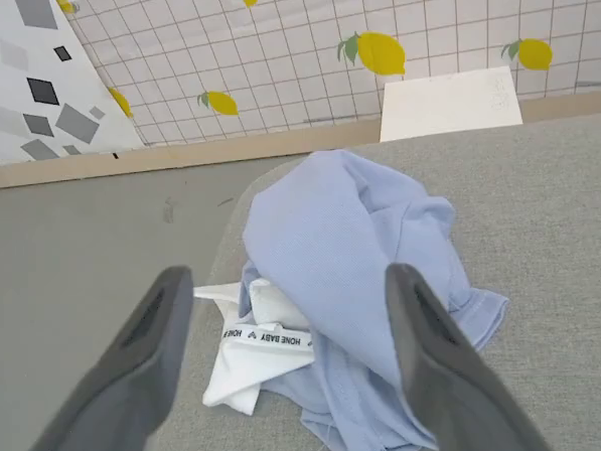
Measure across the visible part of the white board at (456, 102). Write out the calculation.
Actual span ≈ 21.6 cm
Endpoints: (382, 113), (515, 94)
Span in pixels = √((515 - 382)² + (113 - 94)²) = 134 px
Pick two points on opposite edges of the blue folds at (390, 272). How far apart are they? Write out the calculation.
Actual span ≈ 16.1 cm
Endpoints: (277, 393), (453, 207)
Span in pixels = √((453 - 277)² + (393 - 207)²) = 256 px
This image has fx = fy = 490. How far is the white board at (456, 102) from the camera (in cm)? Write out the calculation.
Depth = focal length · actual span / span in pixels = 490 · 21.6 / 134 = 79.0 cm
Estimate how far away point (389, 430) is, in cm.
26.2
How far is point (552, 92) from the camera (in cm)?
87.9
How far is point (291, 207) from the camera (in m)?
0.29
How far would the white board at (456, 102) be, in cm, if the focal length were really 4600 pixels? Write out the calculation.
Depth = focal length · actual span / span in pixels = 4600 · 21.6 / 134 = 741.5 cm
